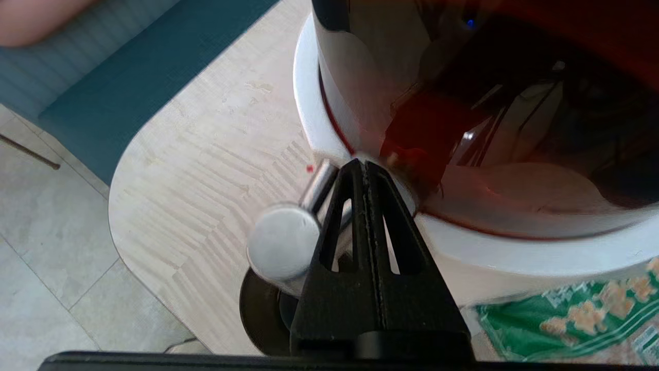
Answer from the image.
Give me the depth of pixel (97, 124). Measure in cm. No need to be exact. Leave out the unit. 83
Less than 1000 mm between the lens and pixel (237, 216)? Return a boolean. true
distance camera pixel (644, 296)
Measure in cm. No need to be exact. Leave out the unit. 23
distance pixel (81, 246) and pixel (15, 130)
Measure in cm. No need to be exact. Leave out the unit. 70
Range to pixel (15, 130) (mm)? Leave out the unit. 1416
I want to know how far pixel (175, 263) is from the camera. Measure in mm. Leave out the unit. 376
